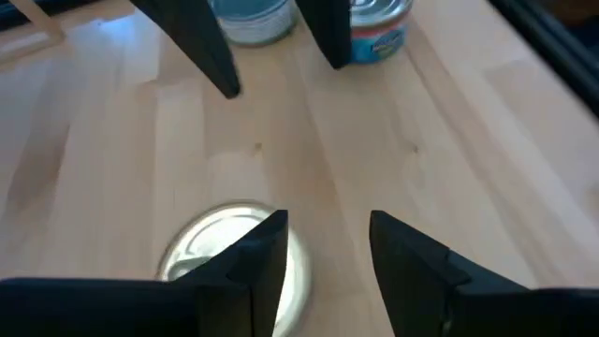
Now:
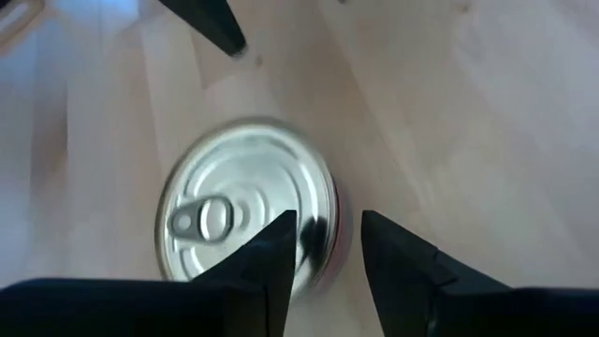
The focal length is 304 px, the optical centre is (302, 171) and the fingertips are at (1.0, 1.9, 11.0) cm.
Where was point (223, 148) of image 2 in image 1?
[223, 220]
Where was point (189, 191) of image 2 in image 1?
[190, 250]
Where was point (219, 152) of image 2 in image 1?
[219, 222]
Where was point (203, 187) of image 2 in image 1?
[204, 248]
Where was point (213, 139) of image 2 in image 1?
[214, 212]
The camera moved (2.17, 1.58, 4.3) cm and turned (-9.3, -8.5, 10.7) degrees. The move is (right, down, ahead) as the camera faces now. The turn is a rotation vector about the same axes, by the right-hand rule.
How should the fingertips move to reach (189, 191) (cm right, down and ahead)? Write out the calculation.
Match in image 1: (190, 250)
Lens distortion: small
Without the rotation = (190, 250) rotated by (9.3, 8.5, -10.7) degrees = (252, 211)
Parallax in x = 252 − 189 = 63 px
Pixels from centre = 252 − 302 = -50 px
Depth = (focal length × move right − pixels from centre × move ahead) / parallax = (304 × 2.17 − (-50) × 4.3) / 63 = (659.68 − (-215)) / 63 = 874.68 / 63 = 13.9 cm
Right of the camera = (x − centre x) × depth / focal length = (189 − 302) × 13.9 / 304 = -5.2 cm
Down from the camera = (y − centre y) × depth / focal length = (191 − 171) × 13.9 / 304 = 0.9 cm
Offset = (right, down, depth) − fingertips = (-5.2, 0.9, 13.9) − (1.0, 1.9, 11.0) = (-6.2, -1.0, 2.9) cm
If I closed now, would that point be between the fingertips? no
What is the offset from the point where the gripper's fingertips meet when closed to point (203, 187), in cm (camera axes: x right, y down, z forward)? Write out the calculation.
Match in image 1: (204, 248)
Lens distortion: small
Without the rotation = (204, 248) rotated by (9.3, 8.5, -10.7) degrees = (264, 207)
Parallax in x = 264 − 203 = 61 px
Pixels from centre = 264 − 302 = -38 px
Depth = (focal length × move right − pixels from centre × move ahead) / parallax = (304 × 2.17 − (-38) × 4.3) / 61 = (659.68 − (-163.4)) / 61 = 823.08 / 61 = 13.5 cm
Right of the camera = (x − centre x) × depth / focal length = (203 − 302) × 13.5 / 304 = -4.4 cm
Down from the camera = (y − centre y) × depth / focal length = (187 − 171) × 13.5 / 304 = 0.7 cm
Offset = (right, down, depth) − fingertips = (-4.4, 0.7, 13.5) − (1.0, 1.9, 11.0) = (-5.4, -1.2, 2.5) cm
If I closed now, would that point be between the fingertips? no
